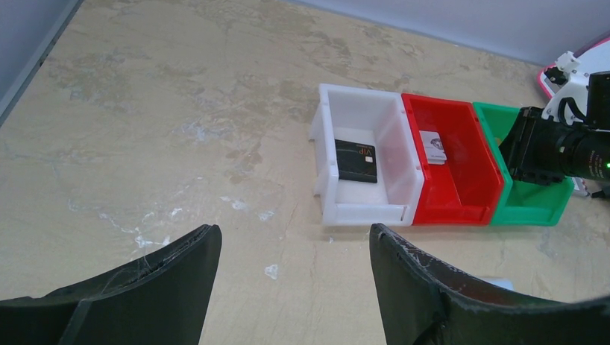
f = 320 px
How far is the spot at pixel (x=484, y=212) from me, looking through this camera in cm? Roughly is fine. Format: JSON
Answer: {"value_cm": 42}
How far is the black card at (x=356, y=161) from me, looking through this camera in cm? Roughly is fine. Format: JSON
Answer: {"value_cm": 47}
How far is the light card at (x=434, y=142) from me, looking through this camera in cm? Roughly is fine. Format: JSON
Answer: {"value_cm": 51}
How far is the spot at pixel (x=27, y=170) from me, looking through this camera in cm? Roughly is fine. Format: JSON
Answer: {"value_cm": 36}
